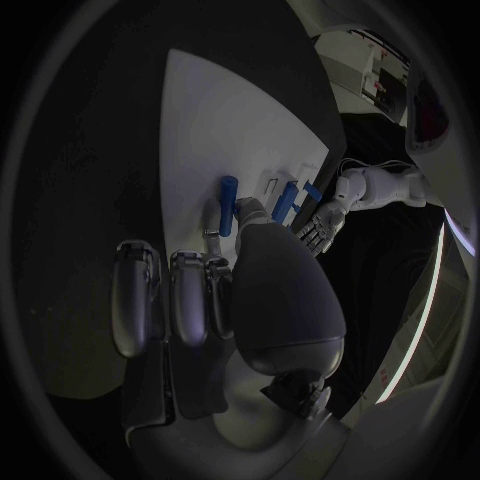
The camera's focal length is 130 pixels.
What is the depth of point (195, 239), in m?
0.138
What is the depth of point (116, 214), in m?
0.068
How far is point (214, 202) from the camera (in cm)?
12.8
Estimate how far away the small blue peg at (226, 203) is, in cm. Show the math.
Physical size ≈ 5.8 cm
Edges: (224, 236), (229, 176)
Size in pixels = √((229 - 224)² + (236 - 176)²) = 60 px
Distance from the camera = focal length × physical size / size in pixels = 130 × 5.8 / 60 = 12.6 cm
